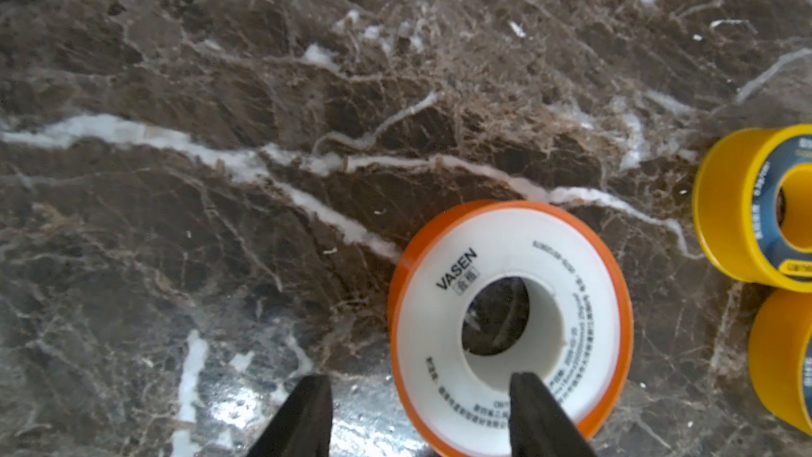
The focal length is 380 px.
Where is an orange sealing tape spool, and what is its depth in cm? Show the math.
Pixel: (484, 243)
Opposite edges: (391, 339), (632, 339)
Size in the image = 632 - 391 = 241 px
True size: about 7.3 cm
Distance from the camera = focal length * true size / size in the image = 380 * 7.3 / 241 = 11.5 cm
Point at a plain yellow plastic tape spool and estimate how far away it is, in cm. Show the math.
Pixel: (780, 248)
Opposite edges: (782, 129), (782, 286)
Size in the image = 286 - 129 = 157 px
True size: about 5.0 cm
Distance from the camera = focal length * true size / size in the image = 380 * 5.0 / 157 = 12.1 cm
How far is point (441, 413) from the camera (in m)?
0.11
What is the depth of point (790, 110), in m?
0.15
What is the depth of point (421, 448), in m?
0.13
